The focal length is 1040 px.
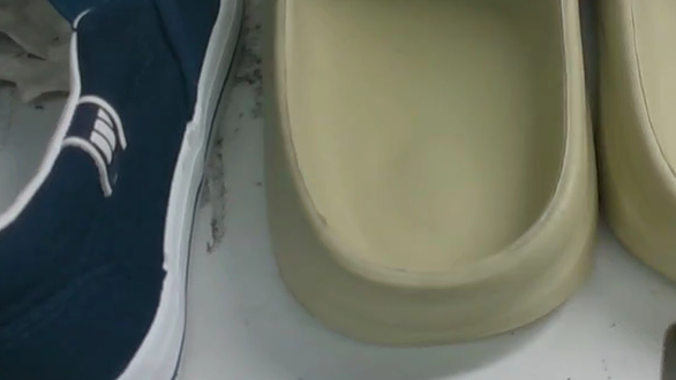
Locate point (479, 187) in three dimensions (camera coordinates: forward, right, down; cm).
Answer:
(27.6, 3.8, -0.1)

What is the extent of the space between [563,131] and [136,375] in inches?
4.90

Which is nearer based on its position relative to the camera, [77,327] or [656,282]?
[77,327]

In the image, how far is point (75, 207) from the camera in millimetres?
227

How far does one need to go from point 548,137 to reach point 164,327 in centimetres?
11.2

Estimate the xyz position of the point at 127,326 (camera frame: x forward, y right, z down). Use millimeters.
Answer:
(242, -48, 31)

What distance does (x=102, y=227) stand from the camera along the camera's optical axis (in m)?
0.236

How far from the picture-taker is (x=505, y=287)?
0.252 metres

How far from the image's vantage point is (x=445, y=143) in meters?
0.289

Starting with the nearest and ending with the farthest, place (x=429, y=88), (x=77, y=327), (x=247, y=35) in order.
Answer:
1. (x=77, y=327)
2. (x=429, y=88)
3. (x=247, y=35)

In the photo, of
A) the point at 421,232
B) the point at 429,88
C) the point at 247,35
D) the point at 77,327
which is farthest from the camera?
the point at 247,35

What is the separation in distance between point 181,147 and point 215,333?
50 millimetres

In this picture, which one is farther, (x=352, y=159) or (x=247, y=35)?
(x=247, y=35)

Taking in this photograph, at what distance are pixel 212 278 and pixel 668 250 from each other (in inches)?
4.86

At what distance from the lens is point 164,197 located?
0.262 metres

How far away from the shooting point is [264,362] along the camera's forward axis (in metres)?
0.274

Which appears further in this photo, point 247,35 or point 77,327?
point 247,35

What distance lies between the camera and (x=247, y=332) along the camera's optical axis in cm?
28.1

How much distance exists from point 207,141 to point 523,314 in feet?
0.370

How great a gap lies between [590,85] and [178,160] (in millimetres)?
118

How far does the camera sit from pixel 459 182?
0.278m

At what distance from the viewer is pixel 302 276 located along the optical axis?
0.277 metres

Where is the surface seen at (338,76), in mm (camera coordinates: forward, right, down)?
(305, 0, -33)
